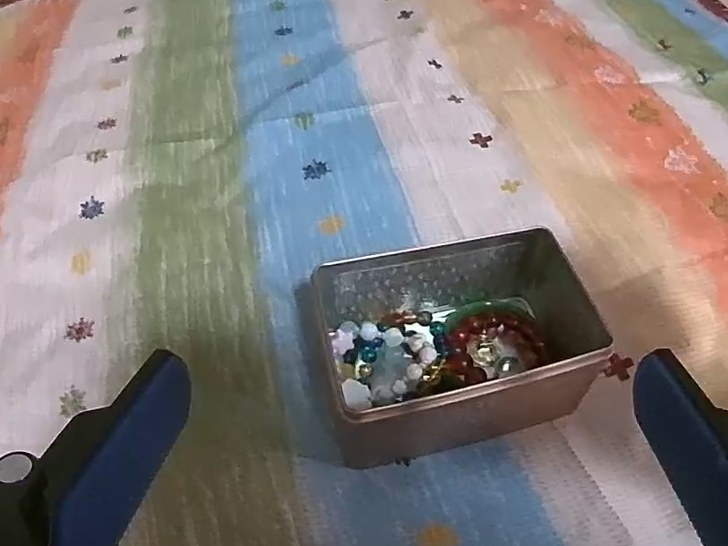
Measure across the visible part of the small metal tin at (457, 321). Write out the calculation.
Real size ≈ 11.1 cm
Edge pixels: (439, 246), (487, 438)
Size in the image = sqrt((487 - 439)^2 + (438 - 246)^2) = 198 px
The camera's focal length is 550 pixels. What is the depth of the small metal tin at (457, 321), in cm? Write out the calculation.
Depth = focal length * real size / size in the image = 550 * 11.1 / 198 = 30.8 cm
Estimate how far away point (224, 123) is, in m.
0.466
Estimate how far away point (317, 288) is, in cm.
28.2
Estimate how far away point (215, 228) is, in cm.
38.1
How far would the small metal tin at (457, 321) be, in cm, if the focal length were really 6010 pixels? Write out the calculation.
Depth = focal length * real size / size in the image = 6010 * 11.1 / 198 = 336.9 cm
